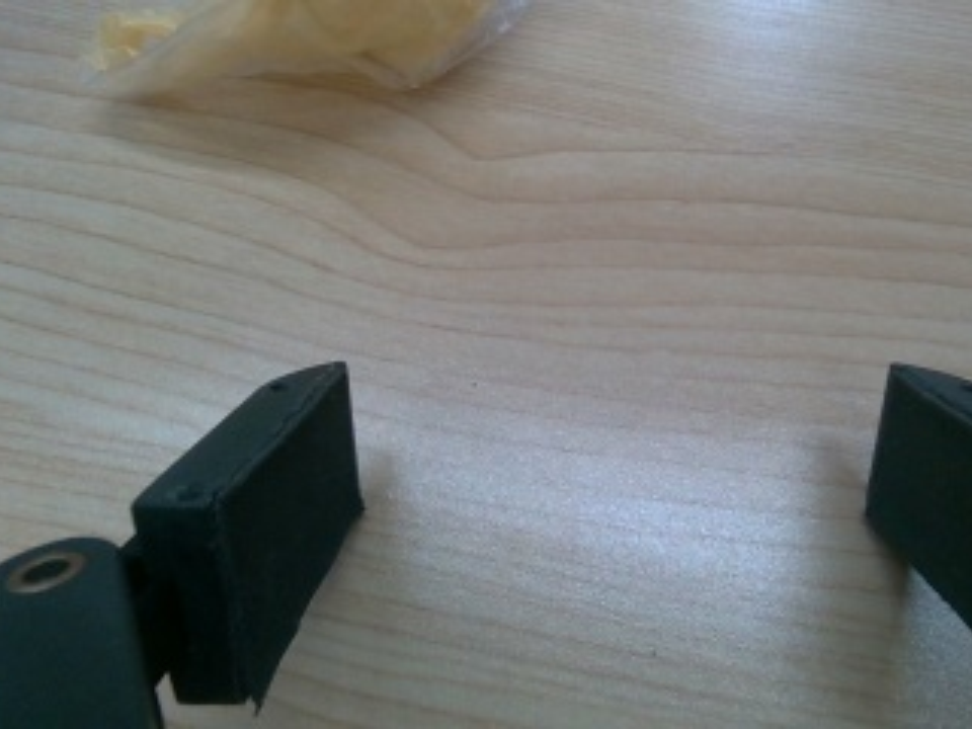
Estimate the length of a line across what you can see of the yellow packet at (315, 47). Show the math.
Actual size: about 9.3 cm
Endpoints: (92, 47), (481, 47)
Size in pixels = 481 - 92 = 389 px
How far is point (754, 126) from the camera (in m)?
0.143
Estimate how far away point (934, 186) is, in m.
0.135
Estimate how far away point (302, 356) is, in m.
0.116
